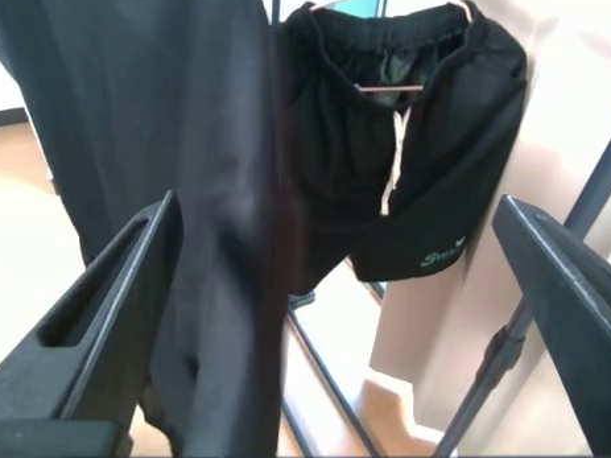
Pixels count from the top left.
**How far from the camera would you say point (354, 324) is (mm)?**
1403 millimeters, roughly.

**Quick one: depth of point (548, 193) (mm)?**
Approximately 627 millimeters.

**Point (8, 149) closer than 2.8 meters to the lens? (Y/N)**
Y.

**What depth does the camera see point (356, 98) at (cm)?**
Its depth is about 55.1 centimeters.

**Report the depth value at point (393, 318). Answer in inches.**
Looks like 39.9 inches.

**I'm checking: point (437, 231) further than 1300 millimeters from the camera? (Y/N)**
N.

